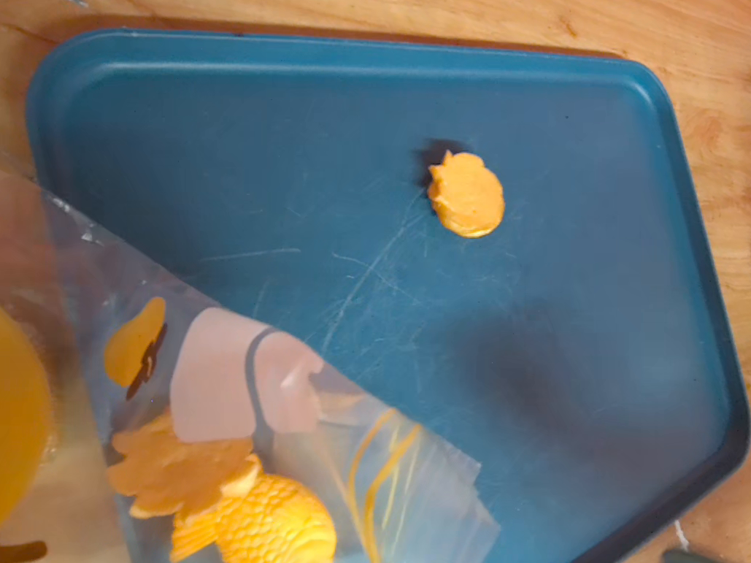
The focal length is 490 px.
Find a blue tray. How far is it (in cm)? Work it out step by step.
Position in the image: (547, 339)
Edges: (272, 36), (670, 521)
Size in pixels = sqrt((670 - 272)^2 + (521 - 36)^2) = 627 px
True size: about 32.7 cm
Distance from the camera = focal length * true size / size in pixels = 490 * 32.7 / 627 = 25.6 cm
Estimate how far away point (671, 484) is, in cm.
31.1
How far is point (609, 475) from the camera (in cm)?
28.4
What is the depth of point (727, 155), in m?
0.411
